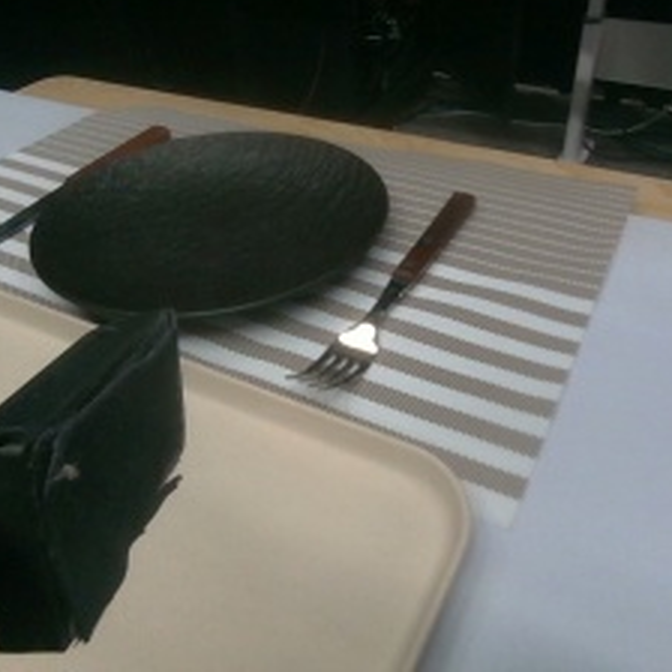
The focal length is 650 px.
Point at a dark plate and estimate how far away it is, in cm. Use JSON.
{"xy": [229, 217], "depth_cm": 41.1}
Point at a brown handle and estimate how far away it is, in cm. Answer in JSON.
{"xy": [454, 214], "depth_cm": 40.8}
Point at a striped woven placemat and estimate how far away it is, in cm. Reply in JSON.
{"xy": [457, 391], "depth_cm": 30.0}
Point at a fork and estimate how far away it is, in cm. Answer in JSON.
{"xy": [343, 364], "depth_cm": 31.5}
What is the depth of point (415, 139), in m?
0.563
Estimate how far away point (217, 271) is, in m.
0.365
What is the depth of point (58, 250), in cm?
36.6
